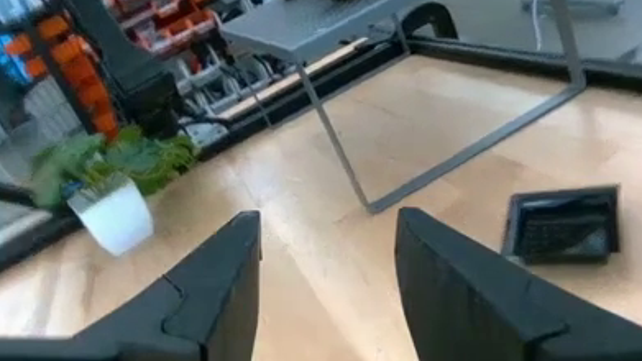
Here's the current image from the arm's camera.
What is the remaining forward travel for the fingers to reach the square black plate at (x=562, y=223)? ~7.5 inches.
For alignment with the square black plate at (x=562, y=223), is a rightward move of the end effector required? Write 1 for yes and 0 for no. 1
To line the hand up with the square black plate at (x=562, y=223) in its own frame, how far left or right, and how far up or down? 6.6 inches right, then 4.2 inches down.
